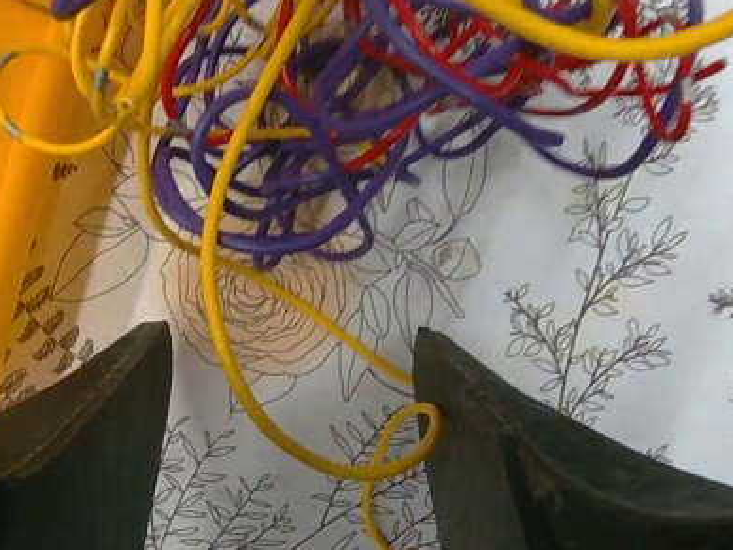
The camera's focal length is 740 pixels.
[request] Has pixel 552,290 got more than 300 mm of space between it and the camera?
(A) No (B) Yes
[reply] (A) No
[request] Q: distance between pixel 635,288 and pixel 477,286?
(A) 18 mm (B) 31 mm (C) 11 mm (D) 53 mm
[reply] (B) 31 mm
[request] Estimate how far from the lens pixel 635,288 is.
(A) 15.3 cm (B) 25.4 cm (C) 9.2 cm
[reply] (A) 15.3 cm
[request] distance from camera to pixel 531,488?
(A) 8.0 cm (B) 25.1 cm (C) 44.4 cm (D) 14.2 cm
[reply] (A) 8.0 cm
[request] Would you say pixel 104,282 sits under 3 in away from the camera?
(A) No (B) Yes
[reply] (A) No
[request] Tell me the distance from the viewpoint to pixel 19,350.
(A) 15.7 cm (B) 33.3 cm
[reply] (A) 15.7 cm
